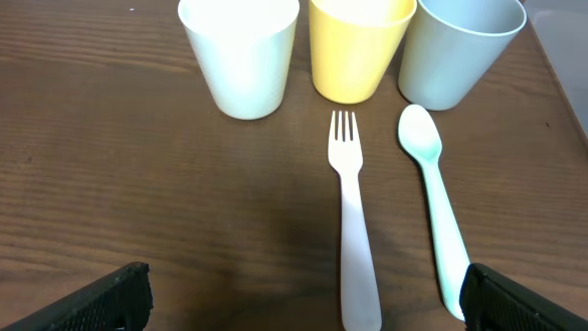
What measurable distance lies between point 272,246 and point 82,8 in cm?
33.1

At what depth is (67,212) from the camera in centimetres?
21.5

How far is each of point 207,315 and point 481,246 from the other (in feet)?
0.585

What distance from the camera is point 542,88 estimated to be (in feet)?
1.003

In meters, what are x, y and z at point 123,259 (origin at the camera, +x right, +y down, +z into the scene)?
(-0.104, 0.057, 0.200)

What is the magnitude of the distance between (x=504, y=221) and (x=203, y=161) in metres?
0.219

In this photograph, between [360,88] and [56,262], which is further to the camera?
[360,88]

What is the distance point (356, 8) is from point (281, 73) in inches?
3.56

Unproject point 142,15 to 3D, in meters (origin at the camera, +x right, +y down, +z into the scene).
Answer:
(-0.159, -0.157, 0.343)

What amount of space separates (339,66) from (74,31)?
0.878 ft

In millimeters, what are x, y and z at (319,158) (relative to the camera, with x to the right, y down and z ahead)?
(19, -5, 249)

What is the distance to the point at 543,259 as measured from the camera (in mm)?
209

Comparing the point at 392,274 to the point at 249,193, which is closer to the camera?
the point at 392,274

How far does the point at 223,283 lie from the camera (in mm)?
194

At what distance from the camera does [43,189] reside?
22.4cm

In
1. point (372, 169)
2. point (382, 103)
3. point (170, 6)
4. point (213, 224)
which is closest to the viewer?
point (213, 224)

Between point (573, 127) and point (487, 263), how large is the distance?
0.171m

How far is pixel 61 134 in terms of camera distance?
251 millimetres

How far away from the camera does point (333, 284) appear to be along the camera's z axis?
7.72 inches

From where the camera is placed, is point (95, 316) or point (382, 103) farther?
point (382, 103)

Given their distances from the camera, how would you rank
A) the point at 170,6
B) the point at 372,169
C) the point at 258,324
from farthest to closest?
the point at 170,6
the point at 372,169
the point at 258,324

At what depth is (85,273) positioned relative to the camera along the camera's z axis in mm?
194

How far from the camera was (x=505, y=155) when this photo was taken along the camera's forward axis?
257 millimetres
